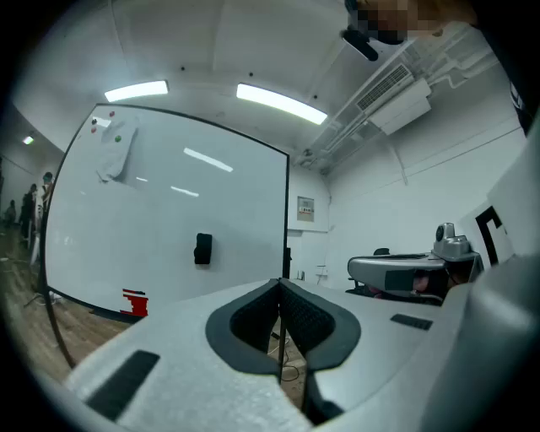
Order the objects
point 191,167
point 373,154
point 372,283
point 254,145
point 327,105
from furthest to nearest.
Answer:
1. point 373,154
2. point 327,105
3. point 254,145
4. point 191,167
5. point 372,283

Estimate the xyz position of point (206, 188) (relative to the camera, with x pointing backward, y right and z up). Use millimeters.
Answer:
(-478, -283, 115)

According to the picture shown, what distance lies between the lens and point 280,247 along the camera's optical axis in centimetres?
63.3

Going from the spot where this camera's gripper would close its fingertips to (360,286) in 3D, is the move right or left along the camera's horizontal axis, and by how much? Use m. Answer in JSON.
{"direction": "right", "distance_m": 1.290}

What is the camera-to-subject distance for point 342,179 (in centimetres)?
281.9

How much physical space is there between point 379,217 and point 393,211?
0.28 metres

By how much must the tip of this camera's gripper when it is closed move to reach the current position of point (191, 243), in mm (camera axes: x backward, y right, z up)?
(-314, -325, -48)

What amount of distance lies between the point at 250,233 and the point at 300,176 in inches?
104.77

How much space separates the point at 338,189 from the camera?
9.541 ft

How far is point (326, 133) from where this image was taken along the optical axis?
2172 millimetres

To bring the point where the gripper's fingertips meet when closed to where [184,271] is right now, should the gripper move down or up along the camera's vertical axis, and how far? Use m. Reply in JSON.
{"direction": "down", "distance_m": 0.151}

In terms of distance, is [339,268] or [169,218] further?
[339,268]

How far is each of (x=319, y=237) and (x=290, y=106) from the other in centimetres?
258.1

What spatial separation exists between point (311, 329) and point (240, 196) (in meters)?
0.55

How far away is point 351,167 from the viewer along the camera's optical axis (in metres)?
2.61

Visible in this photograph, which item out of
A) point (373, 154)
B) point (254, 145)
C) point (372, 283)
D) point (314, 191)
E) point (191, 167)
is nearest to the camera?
point (372, 283)

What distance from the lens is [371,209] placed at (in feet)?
6.86

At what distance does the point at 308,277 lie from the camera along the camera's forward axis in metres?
2.58

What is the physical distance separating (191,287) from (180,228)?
9.02 inches

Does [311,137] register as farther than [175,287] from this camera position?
Yes

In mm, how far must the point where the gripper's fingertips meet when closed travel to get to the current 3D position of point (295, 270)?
2635

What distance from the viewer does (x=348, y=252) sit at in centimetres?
237.8

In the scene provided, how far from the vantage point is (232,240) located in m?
0.51

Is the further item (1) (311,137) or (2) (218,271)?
(1) (311,137)

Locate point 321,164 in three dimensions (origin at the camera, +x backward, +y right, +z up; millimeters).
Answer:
(-3055, 1200, 1336)

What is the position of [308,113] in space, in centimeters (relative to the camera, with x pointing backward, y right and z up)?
(-141.6, 44.4, 139.4)

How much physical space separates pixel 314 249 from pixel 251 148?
2600 mm
